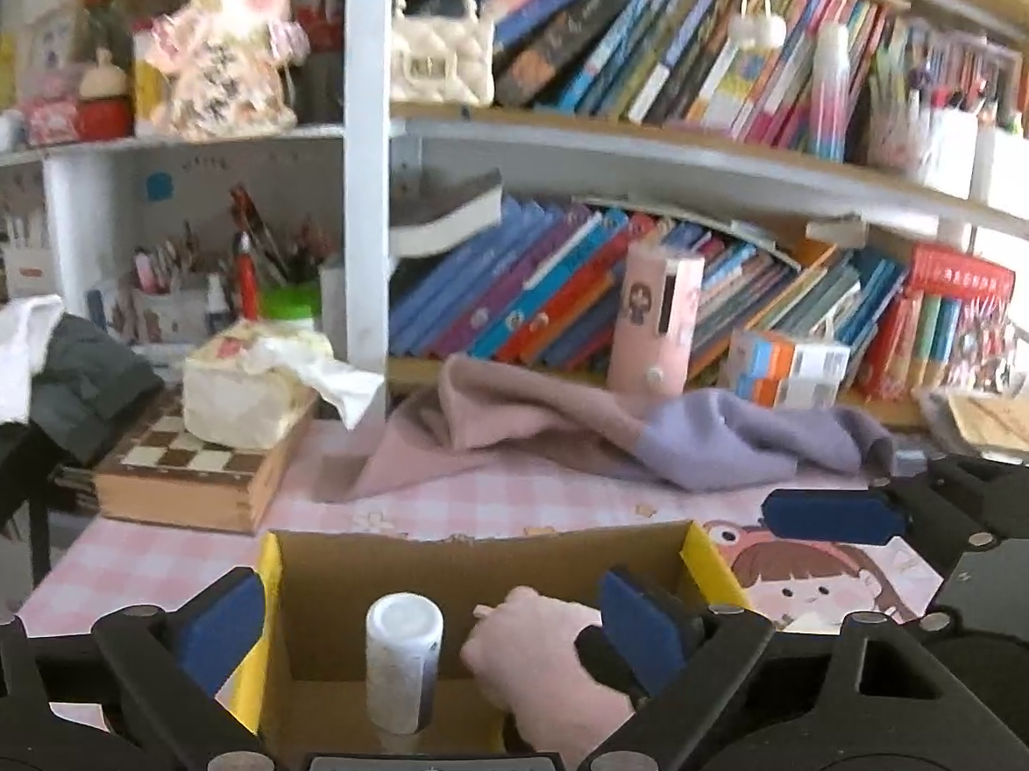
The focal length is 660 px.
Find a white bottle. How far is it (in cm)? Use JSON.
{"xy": [403, 660], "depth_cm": 26.5}
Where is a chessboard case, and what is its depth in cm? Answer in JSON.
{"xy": [188, 471], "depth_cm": 49.9}
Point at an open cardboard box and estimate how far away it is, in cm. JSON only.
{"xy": [486, 559], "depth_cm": 33.7}
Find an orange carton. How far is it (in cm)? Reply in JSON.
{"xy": [789, 366], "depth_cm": 65.1}
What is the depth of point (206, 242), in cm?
88.0
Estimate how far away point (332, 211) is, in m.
0.855
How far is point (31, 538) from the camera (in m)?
0.690
